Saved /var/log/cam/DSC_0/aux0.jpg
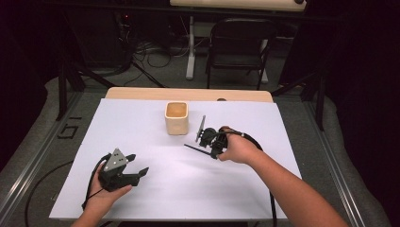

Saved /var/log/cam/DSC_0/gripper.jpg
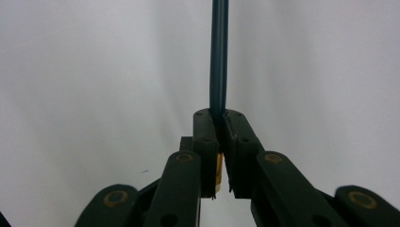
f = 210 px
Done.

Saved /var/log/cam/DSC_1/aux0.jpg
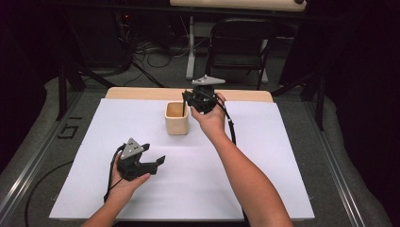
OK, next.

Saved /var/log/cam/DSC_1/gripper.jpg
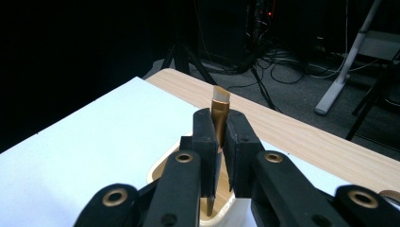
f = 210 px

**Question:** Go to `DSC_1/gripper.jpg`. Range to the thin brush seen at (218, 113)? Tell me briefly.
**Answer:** About 101 mm.

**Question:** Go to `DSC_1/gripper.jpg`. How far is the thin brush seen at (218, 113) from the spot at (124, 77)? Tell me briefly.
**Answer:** Just about 1121 mm.

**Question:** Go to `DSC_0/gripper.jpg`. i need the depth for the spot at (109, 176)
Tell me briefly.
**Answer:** Depth: 163 mm.

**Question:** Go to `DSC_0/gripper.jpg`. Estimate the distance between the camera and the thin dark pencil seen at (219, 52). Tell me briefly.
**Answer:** Close to 85 mm.

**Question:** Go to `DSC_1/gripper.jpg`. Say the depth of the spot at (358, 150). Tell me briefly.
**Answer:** About 344 mm.

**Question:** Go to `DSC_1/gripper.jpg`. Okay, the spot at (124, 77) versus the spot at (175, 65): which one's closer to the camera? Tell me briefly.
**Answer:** Pretty sure it's the spot at (124, 77).

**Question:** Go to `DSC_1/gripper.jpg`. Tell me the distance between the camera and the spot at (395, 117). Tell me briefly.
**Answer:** About 1194 mm from the camera.

